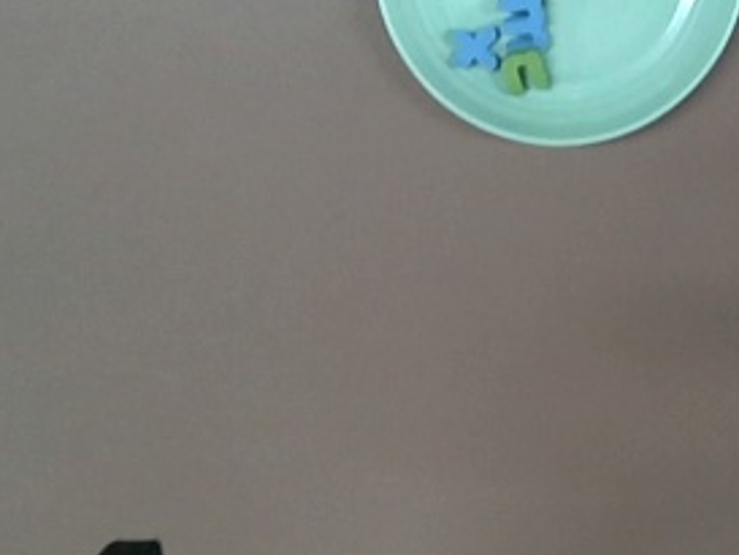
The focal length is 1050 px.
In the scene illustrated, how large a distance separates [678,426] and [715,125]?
182 millimetres

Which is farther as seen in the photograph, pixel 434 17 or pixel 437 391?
pixel 437 391

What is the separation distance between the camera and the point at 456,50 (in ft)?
1.888

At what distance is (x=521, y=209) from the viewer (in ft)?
1.975

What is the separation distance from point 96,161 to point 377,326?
7.47 inches

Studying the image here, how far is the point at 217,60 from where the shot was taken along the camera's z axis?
2.008 ft

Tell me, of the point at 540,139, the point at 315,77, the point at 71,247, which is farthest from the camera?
the point at 71,247

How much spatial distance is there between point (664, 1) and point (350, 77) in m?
0.182

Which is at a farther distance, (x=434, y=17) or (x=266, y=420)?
(x=266, y=420)

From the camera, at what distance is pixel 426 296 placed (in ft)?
2.050

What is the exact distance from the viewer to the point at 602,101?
0.567 meters

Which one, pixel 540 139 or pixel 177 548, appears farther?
pixel 177 548

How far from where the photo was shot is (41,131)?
0.641m

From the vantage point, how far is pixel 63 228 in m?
0.654

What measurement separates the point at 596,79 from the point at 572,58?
1.8 cm

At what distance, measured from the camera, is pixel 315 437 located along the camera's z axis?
25.95 inches

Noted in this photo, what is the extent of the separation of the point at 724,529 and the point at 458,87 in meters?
0.313

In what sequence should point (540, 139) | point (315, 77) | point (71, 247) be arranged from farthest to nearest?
1. point (71, 247)
2. point (315, 77)
3. point (540, 139)

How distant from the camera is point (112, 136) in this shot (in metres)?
0.634

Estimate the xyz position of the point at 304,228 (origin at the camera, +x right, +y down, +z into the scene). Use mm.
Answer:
(-36, -29, 628)

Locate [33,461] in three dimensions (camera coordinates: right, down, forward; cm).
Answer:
(-20.3, 11.2, 69.6)

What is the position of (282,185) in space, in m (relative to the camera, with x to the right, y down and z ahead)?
(-0.048, -0.054, 0.623)

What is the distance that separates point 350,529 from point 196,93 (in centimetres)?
28.0
